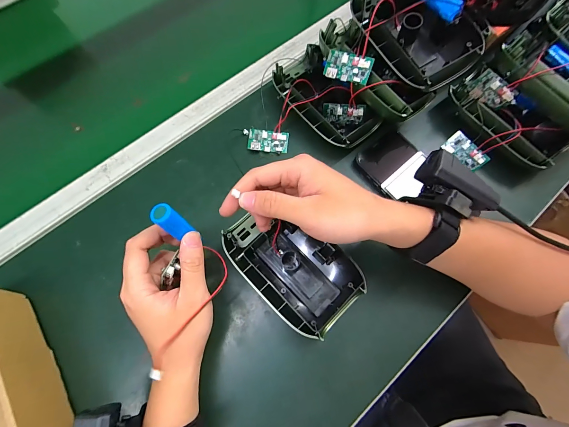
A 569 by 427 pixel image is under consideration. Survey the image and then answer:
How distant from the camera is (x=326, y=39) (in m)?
0.350

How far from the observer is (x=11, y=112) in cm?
61.0

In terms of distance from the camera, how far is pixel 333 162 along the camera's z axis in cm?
38.8

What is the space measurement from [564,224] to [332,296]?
58.6cm

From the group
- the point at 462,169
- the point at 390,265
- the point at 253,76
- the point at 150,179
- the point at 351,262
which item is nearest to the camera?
the point at 462,169

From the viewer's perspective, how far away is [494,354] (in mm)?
466

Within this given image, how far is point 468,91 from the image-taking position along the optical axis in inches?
14.28

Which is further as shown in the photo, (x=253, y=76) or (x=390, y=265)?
(x=253, y=76)

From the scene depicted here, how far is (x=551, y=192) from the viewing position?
1.229ft

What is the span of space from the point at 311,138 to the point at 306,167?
17.8cm

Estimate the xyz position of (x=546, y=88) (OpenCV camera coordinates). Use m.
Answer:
(0.314, -0.150, 0.332)

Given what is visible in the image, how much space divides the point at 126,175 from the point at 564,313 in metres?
0.525

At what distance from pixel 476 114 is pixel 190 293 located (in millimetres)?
413

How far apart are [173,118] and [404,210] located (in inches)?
13.60

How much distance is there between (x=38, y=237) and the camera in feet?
1.152

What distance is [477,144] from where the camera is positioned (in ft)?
1.232

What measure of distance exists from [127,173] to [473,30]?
45.9 centimetres

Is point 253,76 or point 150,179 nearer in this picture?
point 150,179

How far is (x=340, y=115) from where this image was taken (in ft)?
1.250

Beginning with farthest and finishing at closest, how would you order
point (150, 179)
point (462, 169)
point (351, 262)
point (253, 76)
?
1. point (253, 76)
2. point (150, 179)
3. point (351, 262)
4. point (462, 169)

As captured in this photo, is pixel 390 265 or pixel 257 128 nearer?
pixel 390 265

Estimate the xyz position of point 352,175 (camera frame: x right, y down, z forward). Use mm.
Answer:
(93, -52, 380)

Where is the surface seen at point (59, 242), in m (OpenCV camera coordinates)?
(-0.280, 0.036, 0.346)
